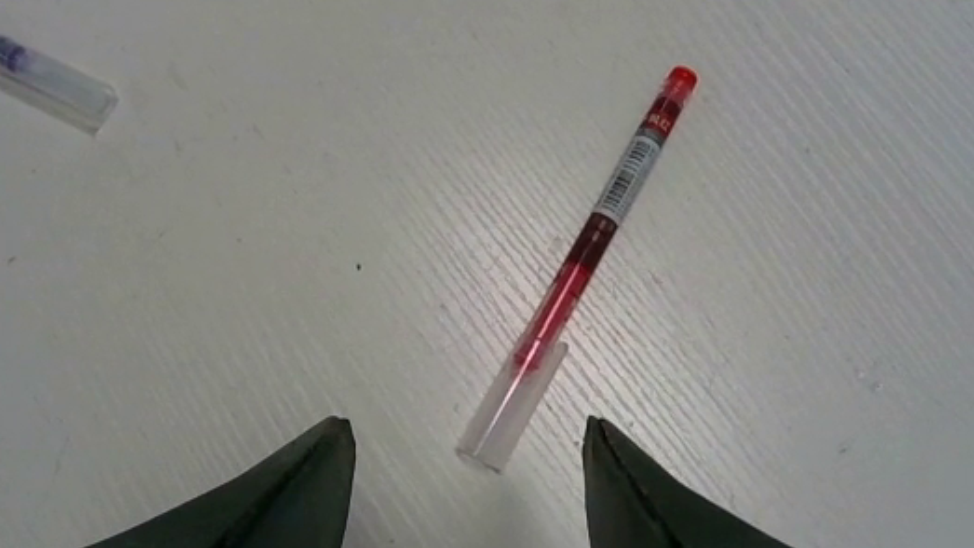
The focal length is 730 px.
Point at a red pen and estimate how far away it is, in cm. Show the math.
Position in the image: (490, 437)
Opposite edges: (478, 459), (693, 71)
Apparent span = sqrt((693 - 478)^2 + (459 - 71)^2) = 444 px
Physical span: about 14.1 cm
Depth = focal length * physical span / apparent span = 730 * 14.1 / 444 = 23.2 cm
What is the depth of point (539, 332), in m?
0.219
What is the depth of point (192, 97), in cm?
23.8
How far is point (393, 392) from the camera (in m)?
0.221
